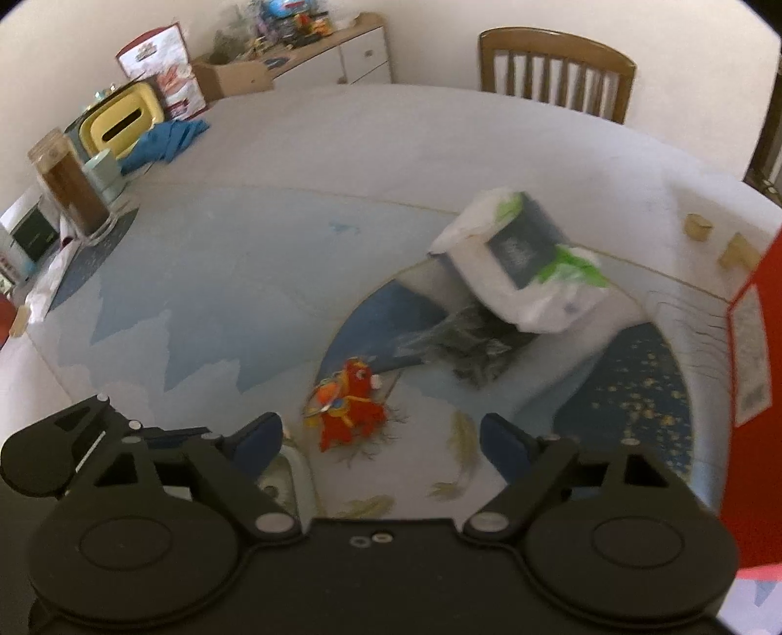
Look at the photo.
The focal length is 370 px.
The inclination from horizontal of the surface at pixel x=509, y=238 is 43°.
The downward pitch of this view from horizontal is 54°.
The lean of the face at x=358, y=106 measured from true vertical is 90°.
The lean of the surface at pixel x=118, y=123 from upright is 1°.
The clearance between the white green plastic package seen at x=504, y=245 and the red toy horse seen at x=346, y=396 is 7.0 cm.
